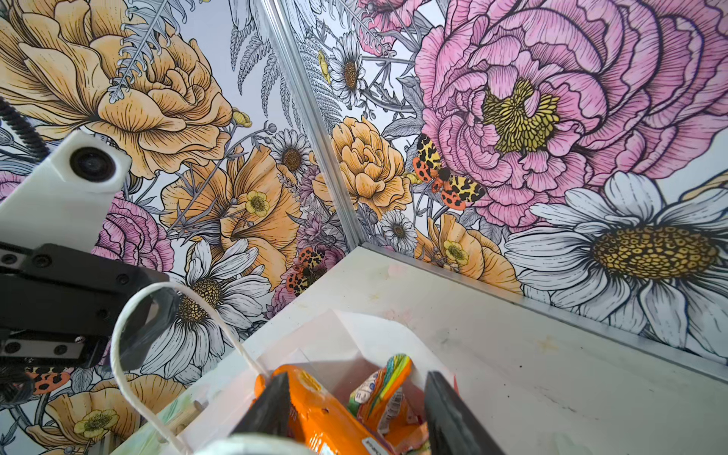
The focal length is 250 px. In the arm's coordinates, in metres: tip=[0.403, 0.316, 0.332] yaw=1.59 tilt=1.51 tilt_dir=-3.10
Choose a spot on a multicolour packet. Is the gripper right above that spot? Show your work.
Multicolour packet: pixel (380, 408)
Where the gripper would land: below the image
Gap right in the image ≈ -0.012 m
Gap up in the image ≈ 0.043 m
Image right, in the arm's axes = (cos(yaw), sin(yaw)) = (cos(1.59), sin(1.59)) = (-0.019, 1.000)
Image up, in the arm's axes = (-sin(yaw), cos(yaw)) = (-1.000, -0.019)
Move = gap right · image right + gap up · image up = -0.012 · (-0.019, 1.000) + 0.043 · (-1.000, -0.019) = (-0.043, -0.013) m
New position = tip + move = (0.403, 0.316) + (-0.043, -0.013) = (0.360, 0.303) m
Distance to move = √((-0.043)² + (-0.013)²) = 0.045 m
Lined up (within 0.02 m)? 0.045 ≥ 0.02, so no
